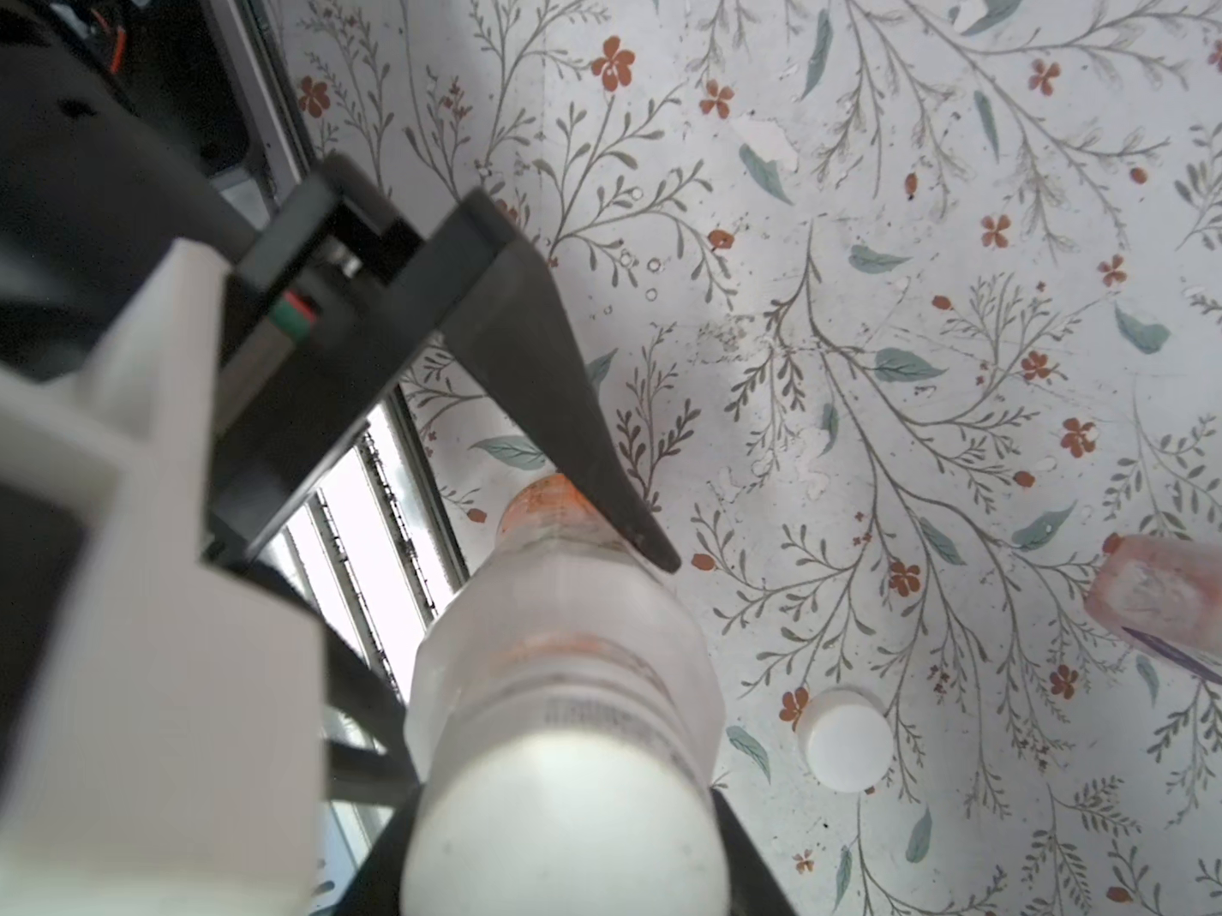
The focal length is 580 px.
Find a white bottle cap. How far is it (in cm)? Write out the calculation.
Position in the image: (841, 723)
Endpoints: (805, 709), (883, 774)
Span in pixels = sqrt((883 - 805)^2 + (774 - 709)^2) = 102 px
Physical span ≈ 4.7 cm
Depth = focal length * physical span / span in pixels = 580 * 4.7 / 102 = 26.7 cm
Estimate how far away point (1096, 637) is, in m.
0.264
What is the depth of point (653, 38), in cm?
24.5
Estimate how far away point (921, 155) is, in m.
0.248
